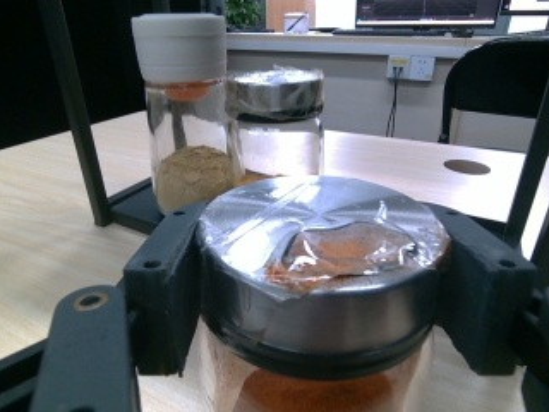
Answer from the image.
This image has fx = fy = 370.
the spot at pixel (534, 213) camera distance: 36.5 cm
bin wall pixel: bin wall not visible
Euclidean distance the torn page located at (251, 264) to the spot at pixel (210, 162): not in the image
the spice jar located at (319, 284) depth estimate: 6.6 cm
